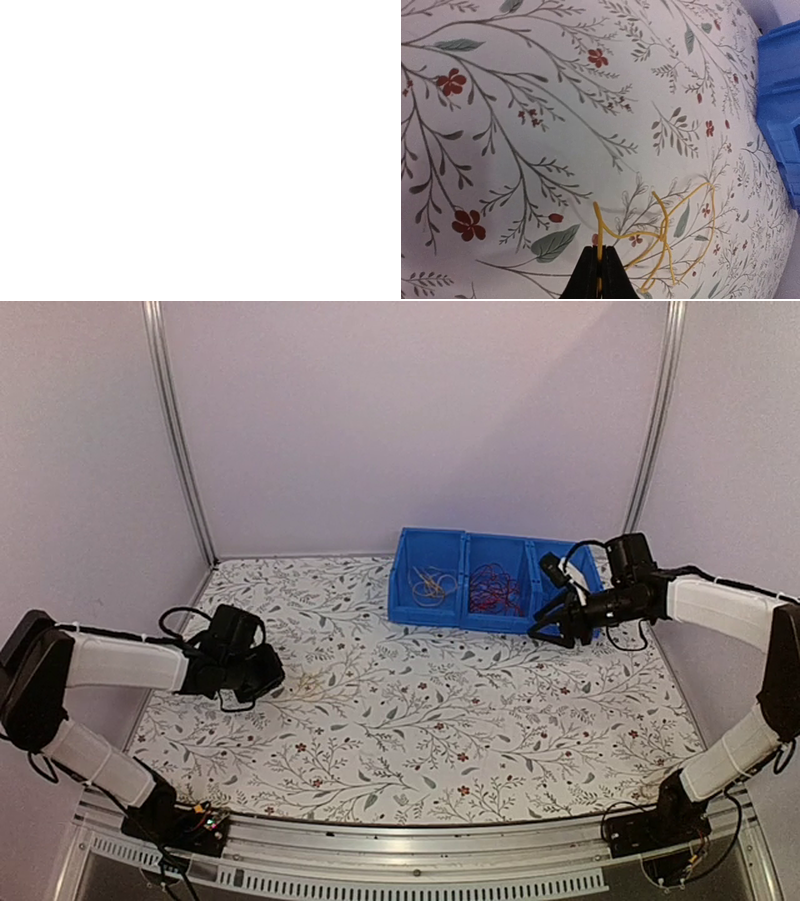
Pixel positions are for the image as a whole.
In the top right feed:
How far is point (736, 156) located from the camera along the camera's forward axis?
0.213 m

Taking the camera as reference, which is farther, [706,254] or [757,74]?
[757,74]

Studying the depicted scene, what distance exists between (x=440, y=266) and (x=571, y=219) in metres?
0.084

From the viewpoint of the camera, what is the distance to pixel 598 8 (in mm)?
133

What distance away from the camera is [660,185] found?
0.501 ft

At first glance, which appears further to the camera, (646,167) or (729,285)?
(729,285)

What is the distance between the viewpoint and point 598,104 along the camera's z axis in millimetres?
130

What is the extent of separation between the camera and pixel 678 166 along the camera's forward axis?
0.162 m

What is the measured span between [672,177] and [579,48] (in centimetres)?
11.7

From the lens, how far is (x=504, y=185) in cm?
10.3

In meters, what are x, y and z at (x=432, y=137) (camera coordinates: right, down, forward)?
(-0.085, -0.005, 0.086)

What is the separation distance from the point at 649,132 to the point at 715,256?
0.562 ft

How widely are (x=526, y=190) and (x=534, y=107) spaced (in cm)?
4.5

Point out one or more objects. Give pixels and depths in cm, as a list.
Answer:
- worktop [526,125]: 11.0 cm

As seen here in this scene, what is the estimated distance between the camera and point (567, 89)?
0.398ft

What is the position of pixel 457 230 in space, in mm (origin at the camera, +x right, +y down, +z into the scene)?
(-74, 44, 89)

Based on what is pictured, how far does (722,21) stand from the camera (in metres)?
0.226
